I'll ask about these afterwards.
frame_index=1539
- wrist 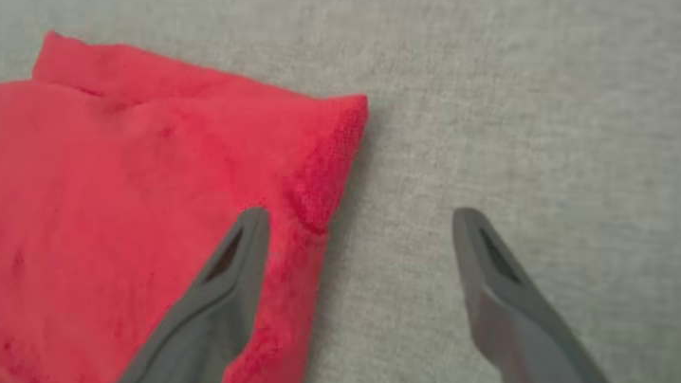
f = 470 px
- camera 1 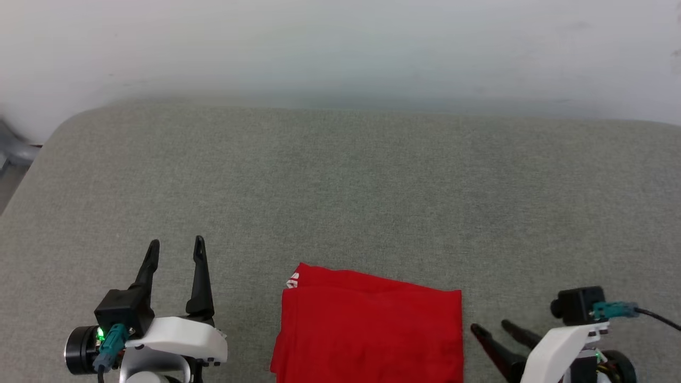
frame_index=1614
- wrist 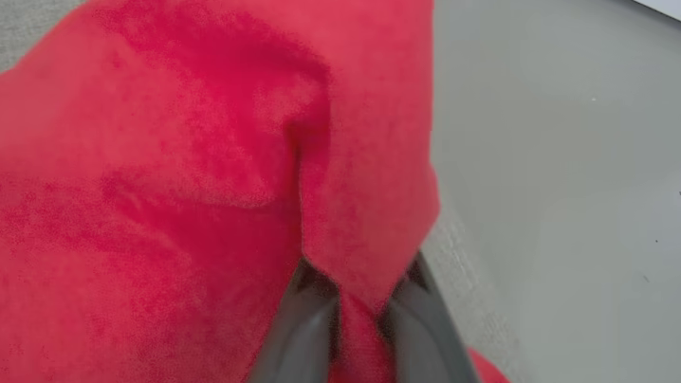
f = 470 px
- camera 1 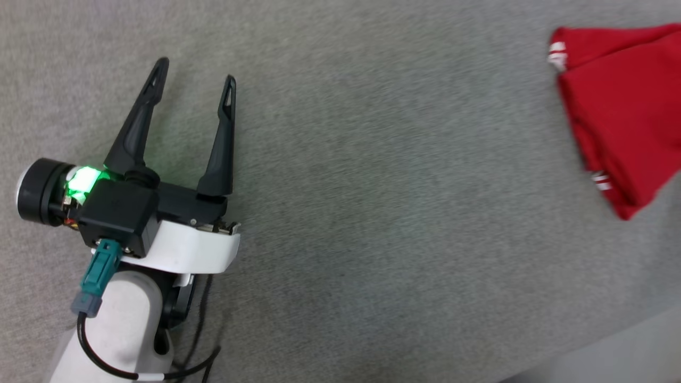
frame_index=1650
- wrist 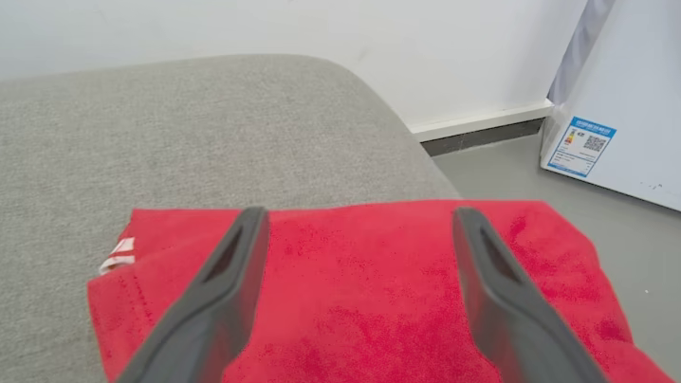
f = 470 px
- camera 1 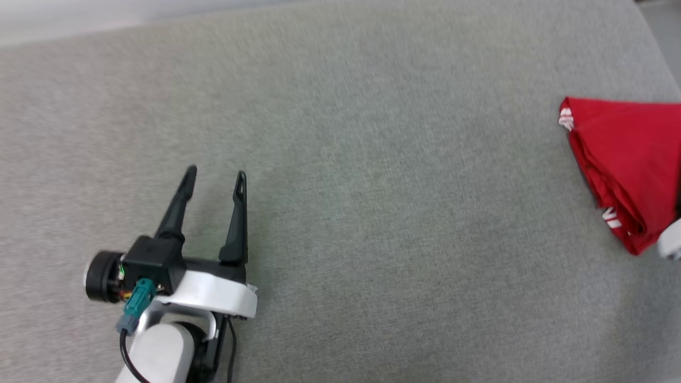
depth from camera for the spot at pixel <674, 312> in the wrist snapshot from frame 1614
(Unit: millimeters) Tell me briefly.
About 470 millimeters from the camera.
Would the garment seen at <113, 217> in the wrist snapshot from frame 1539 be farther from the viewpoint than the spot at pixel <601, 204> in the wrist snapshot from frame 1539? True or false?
True
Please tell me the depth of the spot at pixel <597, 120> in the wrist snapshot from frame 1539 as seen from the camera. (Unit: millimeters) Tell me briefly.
The depth is 135 millimeters.
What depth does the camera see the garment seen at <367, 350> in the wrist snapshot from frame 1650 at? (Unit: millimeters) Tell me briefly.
It's roughly 172 millimeters from the lens.
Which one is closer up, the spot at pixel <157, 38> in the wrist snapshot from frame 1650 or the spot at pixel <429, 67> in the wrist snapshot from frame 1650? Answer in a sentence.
Pretty sure it's the spot at pixel <157, 38> in the wrist snapshot from frame 1650.
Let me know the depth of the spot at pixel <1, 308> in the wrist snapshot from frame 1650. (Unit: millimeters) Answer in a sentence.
The camera is 194 millimeters from the spot at pixel <1, 308> in the wrist snapshot from frame 1650.
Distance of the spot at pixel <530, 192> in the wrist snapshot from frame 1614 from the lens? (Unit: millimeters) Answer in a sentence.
The camera is 504 millimeters from the spot at pixel <530, 192> in the wrist snapshot from frame 1614.
